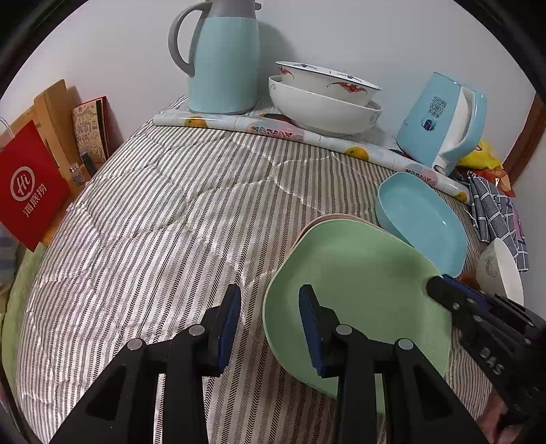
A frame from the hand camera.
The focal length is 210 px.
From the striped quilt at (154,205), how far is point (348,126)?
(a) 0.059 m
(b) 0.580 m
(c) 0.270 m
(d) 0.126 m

c

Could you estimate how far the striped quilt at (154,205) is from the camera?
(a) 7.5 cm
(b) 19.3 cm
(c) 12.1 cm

b

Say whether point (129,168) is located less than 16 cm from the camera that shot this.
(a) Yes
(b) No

b

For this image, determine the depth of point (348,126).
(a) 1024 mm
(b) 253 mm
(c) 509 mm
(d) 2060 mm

b

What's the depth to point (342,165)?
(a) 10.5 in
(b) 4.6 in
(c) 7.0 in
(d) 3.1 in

a

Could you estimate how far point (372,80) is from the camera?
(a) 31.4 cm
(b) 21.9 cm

a

